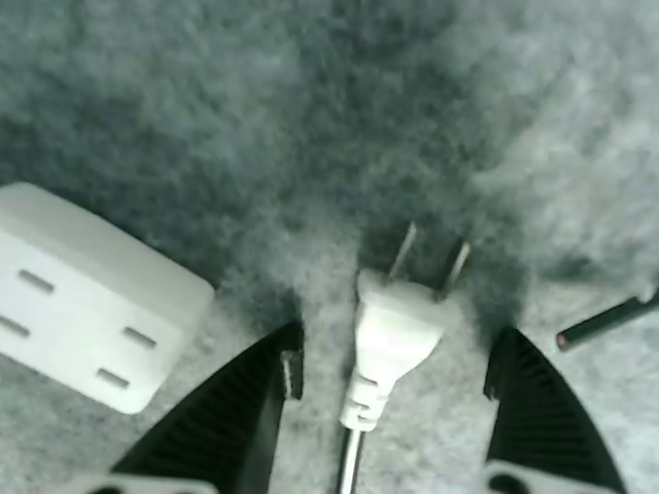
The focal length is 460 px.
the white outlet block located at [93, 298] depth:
90 mm
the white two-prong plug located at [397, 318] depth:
101 mm
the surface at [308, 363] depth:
117 mm
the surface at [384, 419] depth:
124 mm
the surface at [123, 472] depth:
76 mm
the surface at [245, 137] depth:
95 mm
